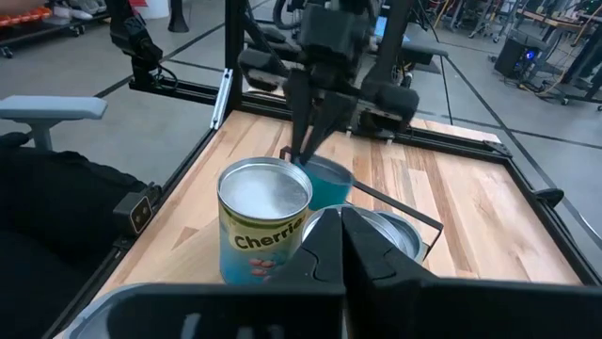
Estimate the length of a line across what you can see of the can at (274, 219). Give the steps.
Physical span ≈ 6.0 cm
Edges: (220, 221), (304, 219)
Span in pixels = √((304 - 220)² + (221 - 219)²) = 84 px
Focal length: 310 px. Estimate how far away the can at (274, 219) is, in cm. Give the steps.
Depth = focal length · physical span / span in pixels = 310 · 6.0 / 84 = 22.1 cm
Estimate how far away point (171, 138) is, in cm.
219.3
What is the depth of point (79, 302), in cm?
36.8
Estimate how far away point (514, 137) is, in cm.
311.8
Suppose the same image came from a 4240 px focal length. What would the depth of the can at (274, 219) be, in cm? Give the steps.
Depth = focal length · physical span / span in pixels = 4240 · 6.0 / 84 = 302.9 cm
